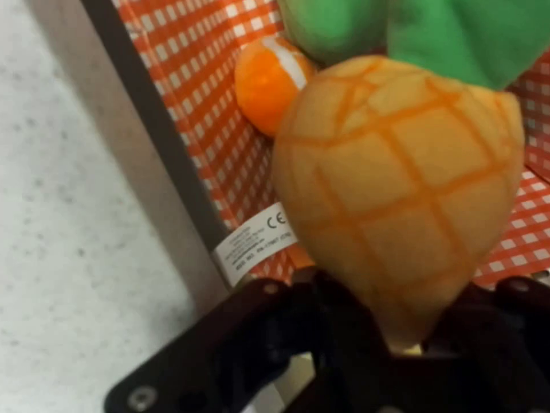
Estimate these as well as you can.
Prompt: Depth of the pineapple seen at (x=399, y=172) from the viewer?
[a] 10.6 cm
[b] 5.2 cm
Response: [a] 10.6 cm

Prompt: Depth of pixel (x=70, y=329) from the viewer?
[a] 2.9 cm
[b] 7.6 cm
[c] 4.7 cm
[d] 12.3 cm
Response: [d] 12.3 cm

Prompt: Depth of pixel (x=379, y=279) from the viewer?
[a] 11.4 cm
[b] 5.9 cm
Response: [a] 11.4 cm

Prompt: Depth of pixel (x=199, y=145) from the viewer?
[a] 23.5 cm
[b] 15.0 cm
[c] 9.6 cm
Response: [b] 15.0 cm

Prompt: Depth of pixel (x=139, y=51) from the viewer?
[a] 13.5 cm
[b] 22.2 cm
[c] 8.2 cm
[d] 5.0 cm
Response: [a] 13.5 cm

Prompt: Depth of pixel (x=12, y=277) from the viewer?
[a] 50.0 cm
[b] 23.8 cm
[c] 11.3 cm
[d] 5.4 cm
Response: [c] 11.3 cm

